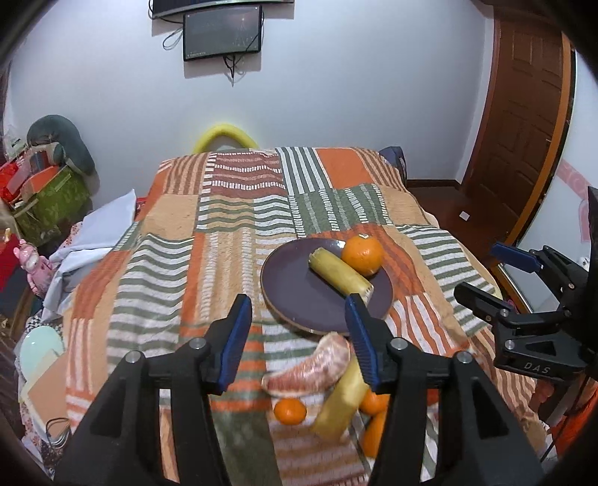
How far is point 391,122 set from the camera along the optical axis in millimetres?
1354

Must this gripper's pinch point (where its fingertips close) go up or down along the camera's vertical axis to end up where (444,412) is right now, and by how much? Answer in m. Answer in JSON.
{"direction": "down", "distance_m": 0.020}

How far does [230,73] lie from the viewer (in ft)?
3.069

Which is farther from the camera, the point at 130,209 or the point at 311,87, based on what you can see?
the point at 311,87

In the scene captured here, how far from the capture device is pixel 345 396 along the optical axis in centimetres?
18.3

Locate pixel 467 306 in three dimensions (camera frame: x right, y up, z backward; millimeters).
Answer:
(126, -49, -135)

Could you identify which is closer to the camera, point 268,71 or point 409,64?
point 268,71

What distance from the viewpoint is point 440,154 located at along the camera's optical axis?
1.647 metres

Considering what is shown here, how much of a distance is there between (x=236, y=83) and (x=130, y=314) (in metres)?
1.205

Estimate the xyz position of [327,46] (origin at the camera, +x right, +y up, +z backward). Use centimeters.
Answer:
(15.2, 108.5, -93.5)

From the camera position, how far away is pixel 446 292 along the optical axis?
33.0cm

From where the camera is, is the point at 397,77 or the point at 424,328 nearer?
the point at 424,328

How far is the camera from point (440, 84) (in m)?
1.183

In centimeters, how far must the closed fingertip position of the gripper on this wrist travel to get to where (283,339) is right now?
16.5

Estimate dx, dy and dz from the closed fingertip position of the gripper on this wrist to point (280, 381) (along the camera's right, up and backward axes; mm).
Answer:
(-20, -115, -82)

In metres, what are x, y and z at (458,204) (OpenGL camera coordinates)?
(1.406, 0.323, -1.674)

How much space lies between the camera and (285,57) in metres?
0.942

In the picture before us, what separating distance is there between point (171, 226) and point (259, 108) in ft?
3.334

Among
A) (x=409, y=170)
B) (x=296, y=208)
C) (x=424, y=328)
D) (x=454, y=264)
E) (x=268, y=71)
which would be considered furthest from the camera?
(x=409, y=170)

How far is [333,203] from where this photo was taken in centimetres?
49.0

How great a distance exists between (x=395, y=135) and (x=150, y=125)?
1602mm

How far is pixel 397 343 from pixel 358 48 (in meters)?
1.502

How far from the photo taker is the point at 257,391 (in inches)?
8.31

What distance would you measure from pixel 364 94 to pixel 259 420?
61.18 inches

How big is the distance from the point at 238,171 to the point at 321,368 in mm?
476

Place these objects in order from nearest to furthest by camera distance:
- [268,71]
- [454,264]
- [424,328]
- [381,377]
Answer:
[381,377], [424,328], [454,264], [268,71]

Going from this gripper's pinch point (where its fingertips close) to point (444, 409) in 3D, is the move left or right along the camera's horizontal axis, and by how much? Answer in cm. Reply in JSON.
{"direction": "right", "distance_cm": 4.7}
